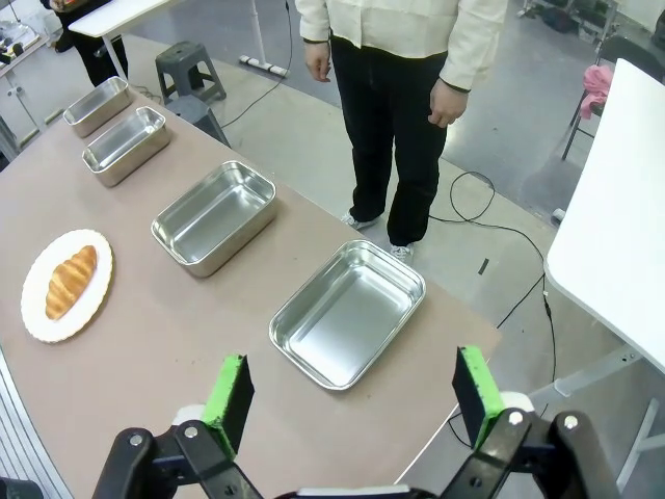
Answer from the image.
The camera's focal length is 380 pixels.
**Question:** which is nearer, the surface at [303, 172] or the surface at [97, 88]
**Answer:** the surface at [97, 88]

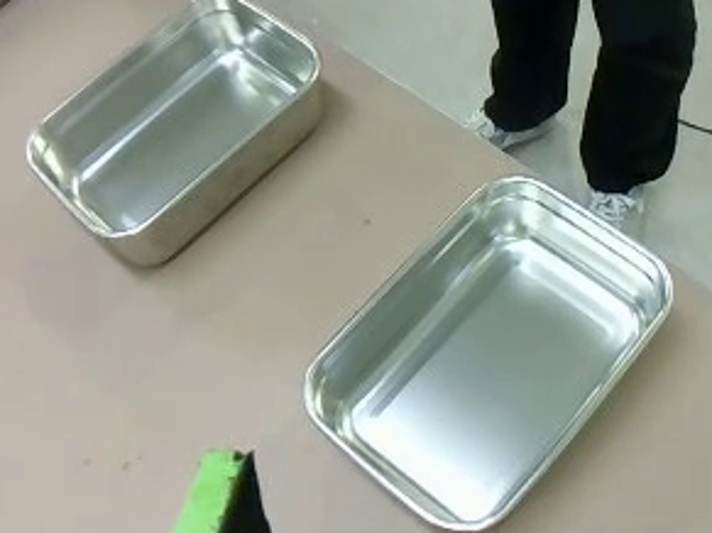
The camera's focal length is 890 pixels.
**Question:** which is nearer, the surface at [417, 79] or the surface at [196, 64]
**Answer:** the surface at [196, 64]

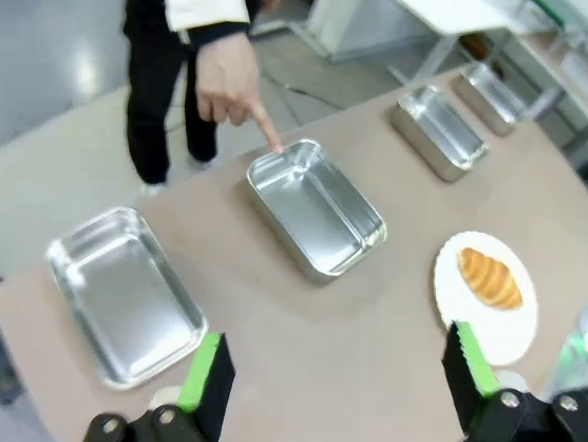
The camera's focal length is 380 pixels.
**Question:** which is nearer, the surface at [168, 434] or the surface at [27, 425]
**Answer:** the surface at [168, 434]

